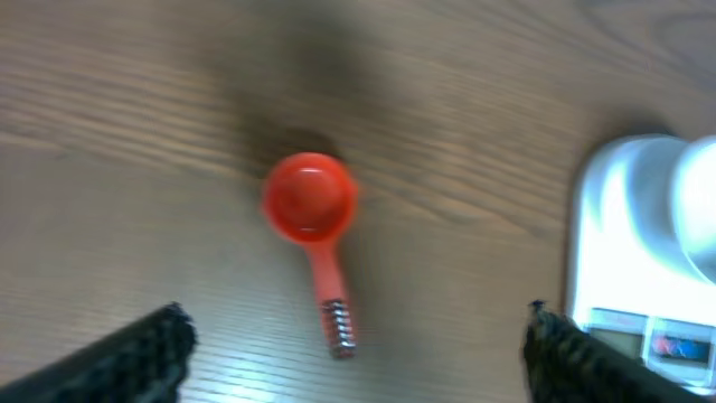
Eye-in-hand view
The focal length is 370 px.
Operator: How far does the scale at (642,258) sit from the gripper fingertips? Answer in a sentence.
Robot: Right now, the scale is 30.9 cm from the gripper tips.
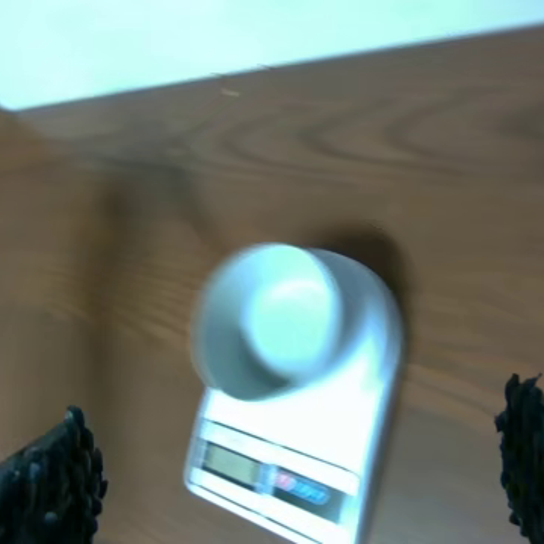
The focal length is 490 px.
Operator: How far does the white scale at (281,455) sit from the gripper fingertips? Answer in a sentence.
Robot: Right now, the white scale is 30.6 cm from the gripper tips.
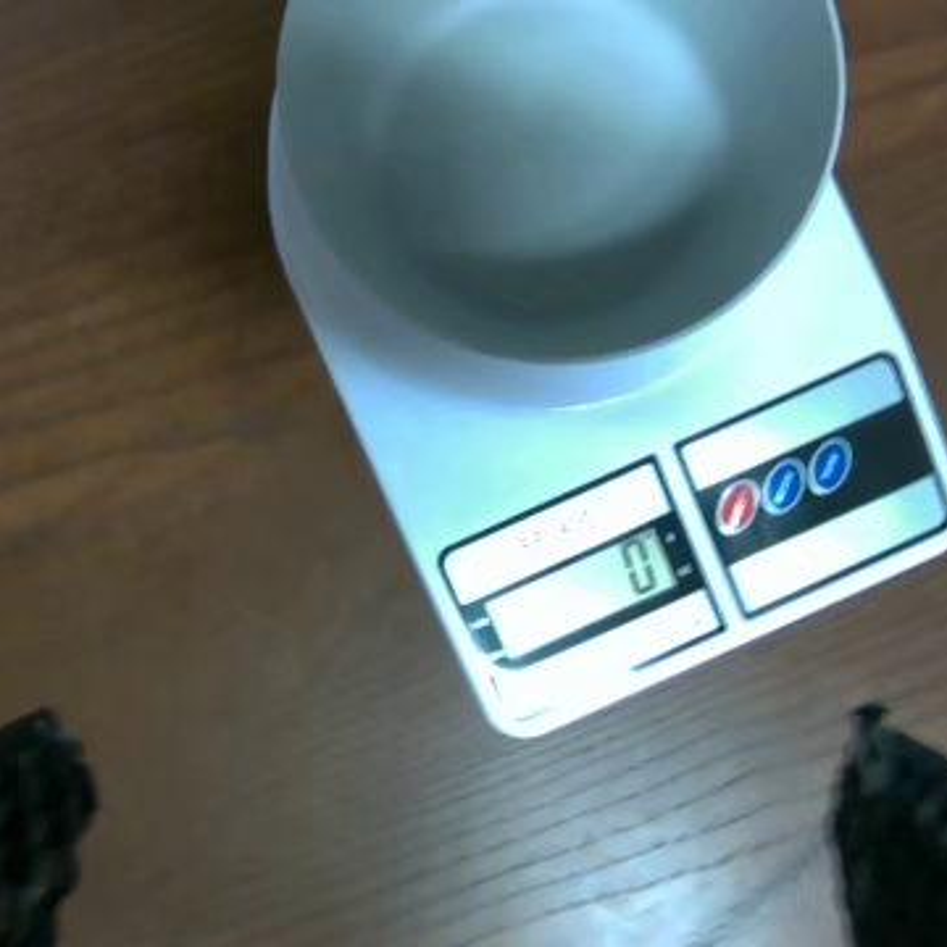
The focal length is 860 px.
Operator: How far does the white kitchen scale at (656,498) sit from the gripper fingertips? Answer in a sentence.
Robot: Right now, the white kitchen scale is 15.8 cm from the gripper tips.
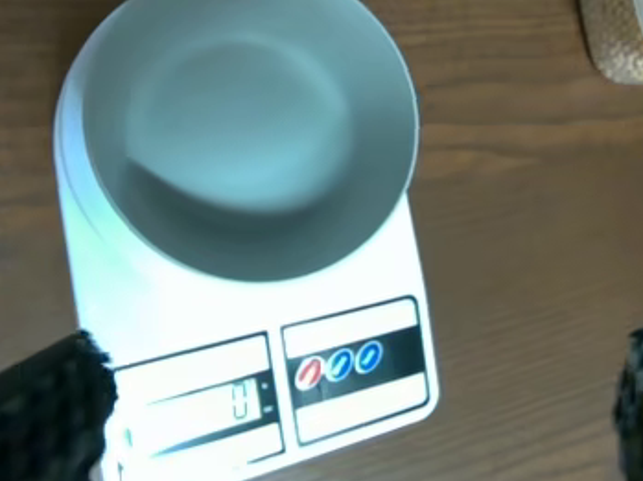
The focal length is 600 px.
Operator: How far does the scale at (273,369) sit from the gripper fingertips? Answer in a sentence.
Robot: Right now, the scale is 18.2 cm from the gripper tips.
